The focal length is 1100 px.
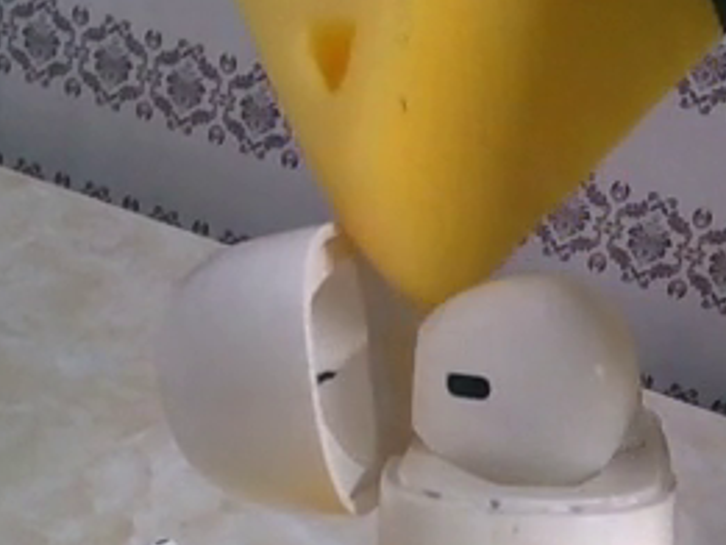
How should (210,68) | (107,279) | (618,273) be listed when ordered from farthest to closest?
(210,68)
(618,273)
(107,279)

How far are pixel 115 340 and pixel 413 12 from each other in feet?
1.916

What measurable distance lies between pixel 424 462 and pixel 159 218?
825 millimetres

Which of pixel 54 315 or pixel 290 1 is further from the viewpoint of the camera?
pixel 54 315

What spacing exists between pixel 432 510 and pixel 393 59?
32mm

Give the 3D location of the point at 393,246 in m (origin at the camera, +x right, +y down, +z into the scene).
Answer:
(0.002, -0.002, 0.080)

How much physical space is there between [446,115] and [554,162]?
0.017m

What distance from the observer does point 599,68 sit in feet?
0.335

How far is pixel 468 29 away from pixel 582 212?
688 millimetres

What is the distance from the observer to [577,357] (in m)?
0.069

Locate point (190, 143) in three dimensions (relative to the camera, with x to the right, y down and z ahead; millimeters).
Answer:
(-127, -97, 849)

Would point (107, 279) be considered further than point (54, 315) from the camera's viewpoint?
Yes

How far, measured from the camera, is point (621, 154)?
0.732m

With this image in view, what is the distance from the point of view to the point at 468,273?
0.087 m

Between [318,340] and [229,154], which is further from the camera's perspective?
[229,154]

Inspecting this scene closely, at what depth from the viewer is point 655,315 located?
766mm

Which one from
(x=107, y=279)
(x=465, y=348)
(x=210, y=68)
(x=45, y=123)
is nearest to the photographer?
(x=465, y=348)

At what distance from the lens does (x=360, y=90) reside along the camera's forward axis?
0.262 feet

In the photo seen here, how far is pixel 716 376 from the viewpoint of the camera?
766 millimetres

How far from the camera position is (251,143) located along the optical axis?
0.831 meters

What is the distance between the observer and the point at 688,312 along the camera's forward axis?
0.756 m

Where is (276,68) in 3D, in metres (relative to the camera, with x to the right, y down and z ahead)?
(-0.006, -0.016, 0.087)

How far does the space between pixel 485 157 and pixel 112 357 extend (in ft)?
1.846
